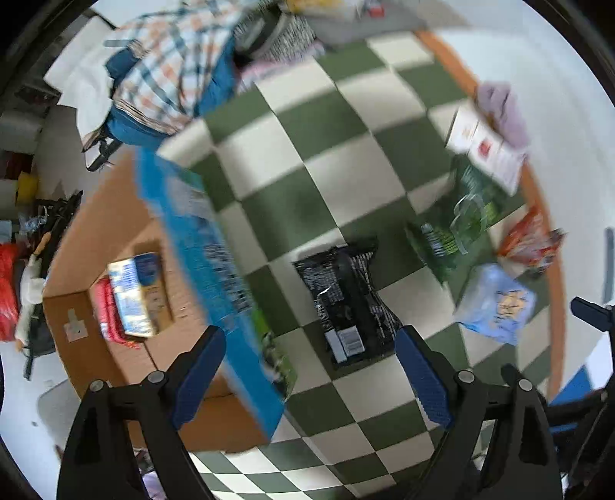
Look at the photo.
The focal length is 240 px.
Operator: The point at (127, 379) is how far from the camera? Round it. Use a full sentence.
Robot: From where the picture was taken, the point at (127, 379) is about 27cm away.
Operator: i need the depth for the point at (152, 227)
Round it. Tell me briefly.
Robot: The depth of the point at (152, 227) is 23cm.
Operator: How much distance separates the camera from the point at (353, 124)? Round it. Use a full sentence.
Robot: The distance between the lens and the point at (353, 124) is 21cm.
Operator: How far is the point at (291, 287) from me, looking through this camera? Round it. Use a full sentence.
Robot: The distance between the lens and the point at (291, 287) is 23cm.
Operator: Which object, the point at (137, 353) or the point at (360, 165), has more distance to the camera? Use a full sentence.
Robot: Ranking the point at (137, 353) and the point at (360, 165) by depth, the farther comes out as the point at (137, 353).
